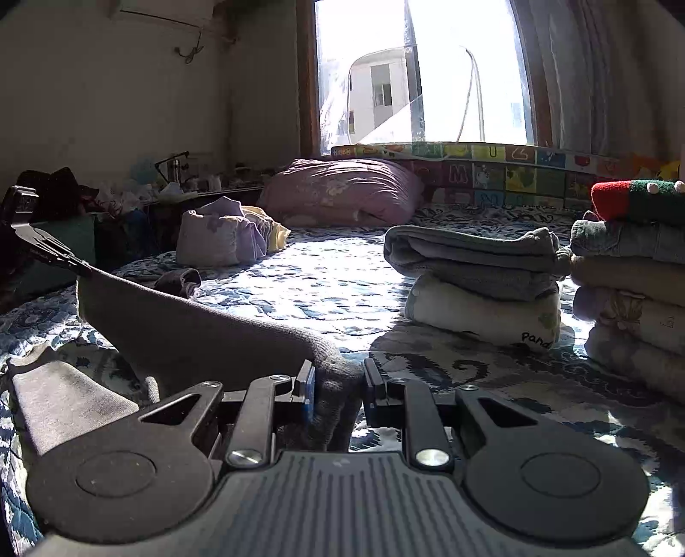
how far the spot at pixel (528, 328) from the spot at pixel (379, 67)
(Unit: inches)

75.4 inches

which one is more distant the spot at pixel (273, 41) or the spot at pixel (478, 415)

the spot at pixel (273, 41)

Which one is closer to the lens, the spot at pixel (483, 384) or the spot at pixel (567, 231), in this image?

the spot at pixel (483, 384)

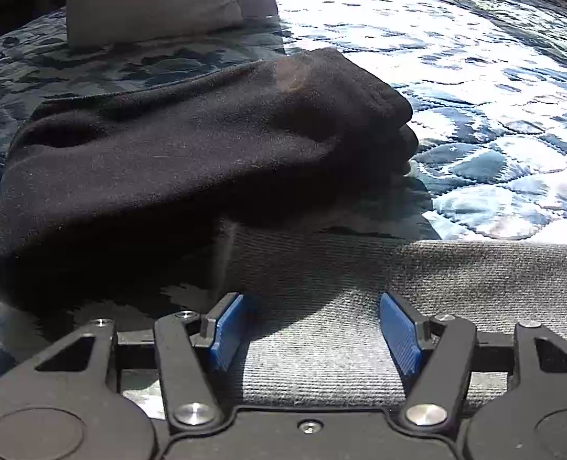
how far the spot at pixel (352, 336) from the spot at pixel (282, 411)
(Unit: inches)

3.2 inches

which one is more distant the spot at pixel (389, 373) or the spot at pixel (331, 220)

the spot at pixel (331, 220)

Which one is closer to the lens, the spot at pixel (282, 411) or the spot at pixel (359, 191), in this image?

the spot at pixel (282, 411)

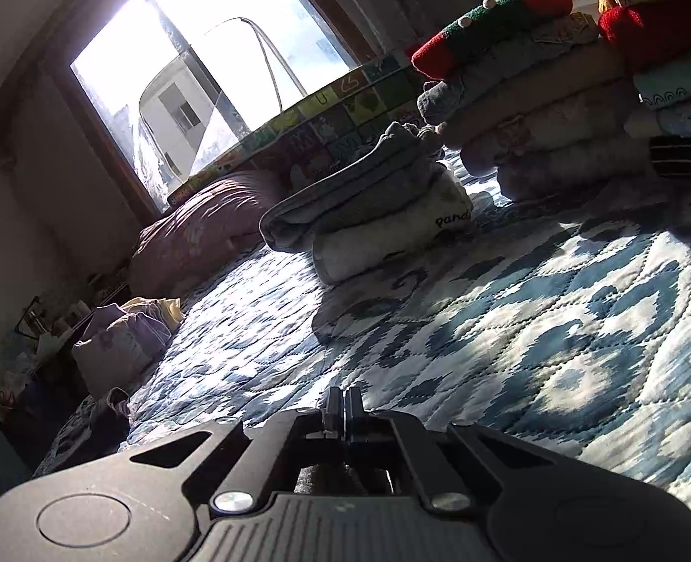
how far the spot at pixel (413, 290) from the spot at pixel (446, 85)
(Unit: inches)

8.9 inches

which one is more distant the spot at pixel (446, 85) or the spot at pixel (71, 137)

the spot at pixel (71, 137)

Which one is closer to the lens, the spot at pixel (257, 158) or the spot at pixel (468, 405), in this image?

the spot at pixel (468, 405)

